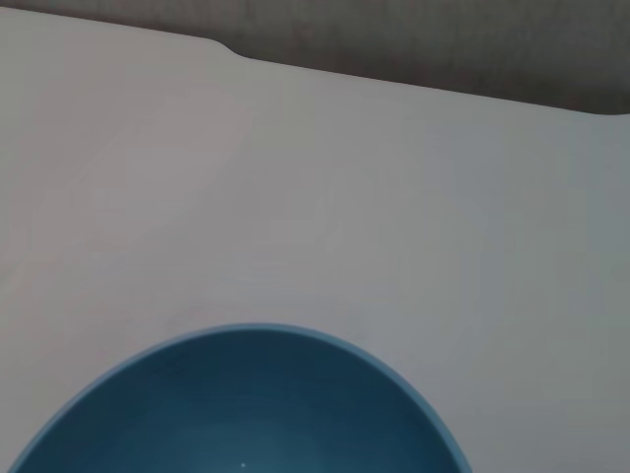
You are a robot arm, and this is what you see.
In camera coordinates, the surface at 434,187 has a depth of 42 centimeters.
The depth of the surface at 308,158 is 45 centimeters.
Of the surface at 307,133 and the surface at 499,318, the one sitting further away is the surface at 307,133.
